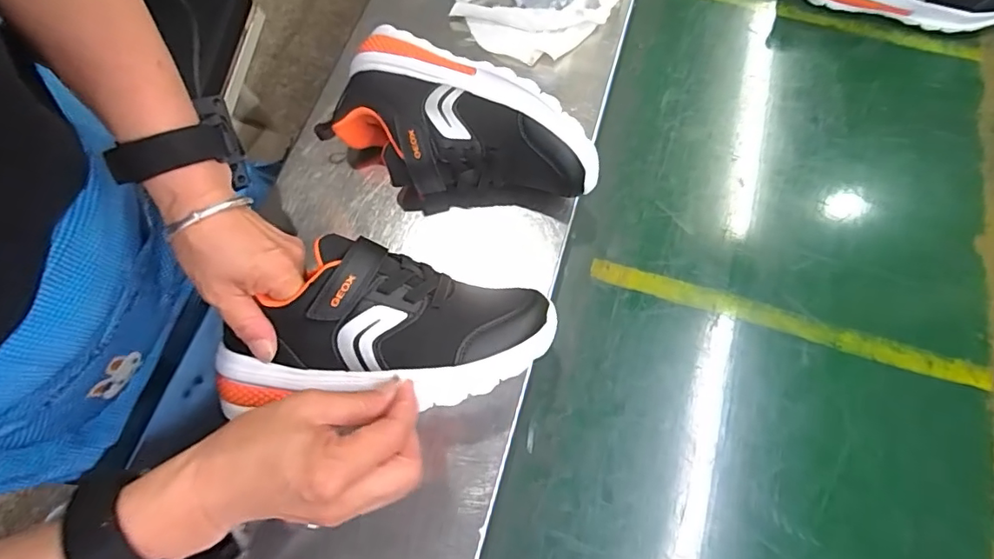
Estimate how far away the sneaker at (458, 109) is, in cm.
42.8
